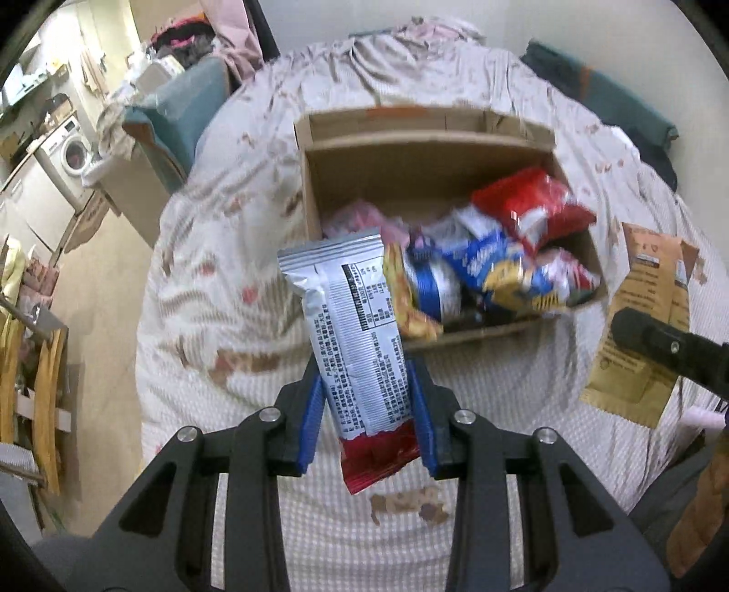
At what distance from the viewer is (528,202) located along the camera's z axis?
235mm

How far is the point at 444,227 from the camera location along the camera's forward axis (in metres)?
0.277

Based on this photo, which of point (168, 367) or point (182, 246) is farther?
point (182, 246)

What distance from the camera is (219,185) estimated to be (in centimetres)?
39.8

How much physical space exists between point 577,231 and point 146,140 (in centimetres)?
60.5

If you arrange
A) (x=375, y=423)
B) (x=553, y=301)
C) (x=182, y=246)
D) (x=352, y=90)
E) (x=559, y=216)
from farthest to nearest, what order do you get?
(x=352, y=90) → (x=182, y=246) → (x=559, y=216) → (x=553, y=301) → (x=375, y=423)

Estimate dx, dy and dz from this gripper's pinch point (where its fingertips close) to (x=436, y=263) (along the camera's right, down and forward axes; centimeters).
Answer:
(6.5, -6.1, 12.2)

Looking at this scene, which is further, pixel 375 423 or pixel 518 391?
pixel 518 391

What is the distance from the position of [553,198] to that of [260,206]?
1.224 feet

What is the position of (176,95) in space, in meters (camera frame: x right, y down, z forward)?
(-0.333, -0.346, 0.314)

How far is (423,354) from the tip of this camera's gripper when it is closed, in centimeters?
14.2

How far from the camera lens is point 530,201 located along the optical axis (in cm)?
23.4

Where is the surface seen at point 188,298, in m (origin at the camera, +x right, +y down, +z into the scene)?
(-0.230, 0.009, 0.312)

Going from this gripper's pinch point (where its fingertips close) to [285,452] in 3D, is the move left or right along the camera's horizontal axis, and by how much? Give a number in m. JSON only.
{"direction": "left", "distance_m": 0.021}

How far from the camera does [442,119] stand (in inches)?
14.48

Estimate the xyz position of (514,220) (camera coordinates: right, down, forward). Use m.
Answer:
(0.142, -0.069, 0.237)

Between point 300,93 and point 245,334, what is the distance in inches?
26.74

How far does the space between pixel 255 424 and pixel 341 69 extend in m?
1.104

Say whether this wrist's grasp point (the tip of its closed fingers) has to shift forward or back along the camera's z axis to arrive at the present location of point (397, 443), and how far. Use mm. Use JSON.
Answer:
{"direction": "back", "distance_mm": 33}

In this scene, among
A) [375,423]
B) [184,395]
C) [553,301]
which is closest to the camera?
[375,423]

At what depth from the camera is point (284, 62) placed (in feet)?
2.627

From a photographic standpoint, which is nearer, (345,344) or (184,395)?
(345,344)

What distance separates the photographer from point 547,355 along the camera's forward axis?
25.1cm

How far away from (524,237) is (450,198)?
128 mm

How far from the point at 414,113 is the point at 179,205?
0.408 metres

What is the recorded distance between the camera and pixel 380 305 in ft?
0.343

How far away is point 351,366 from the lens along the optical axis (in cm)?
9.9
